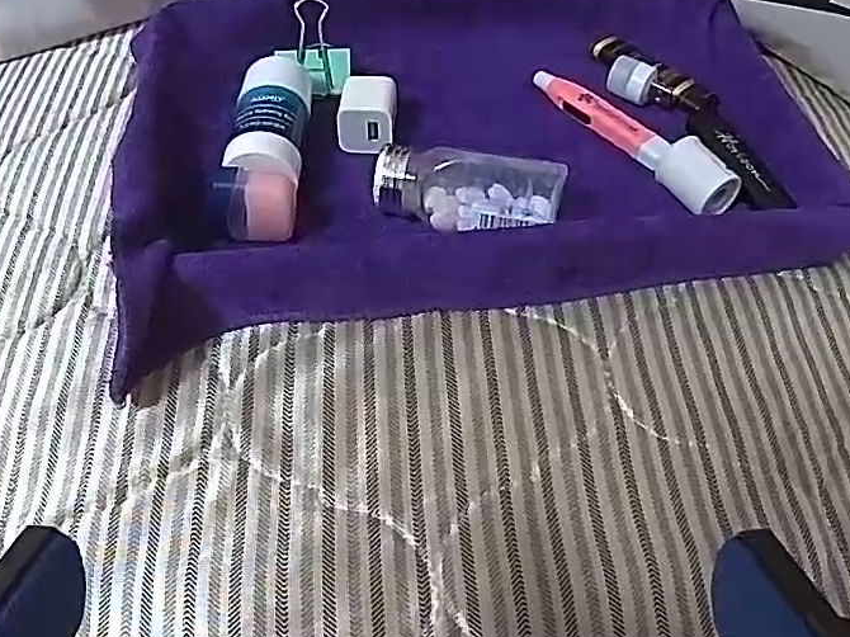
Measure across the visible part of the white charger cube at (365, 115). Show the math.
True size ≈ 4.0 cm
Endpoints: (362, 153), (370, 75)
Apparent size = sqrt((370 - 362)^2 + (153 - 75)^2) = 78 px
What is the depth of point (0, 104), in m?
0.43
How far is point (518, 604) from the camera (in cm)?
24.9
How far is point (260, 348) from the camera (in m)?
0.32
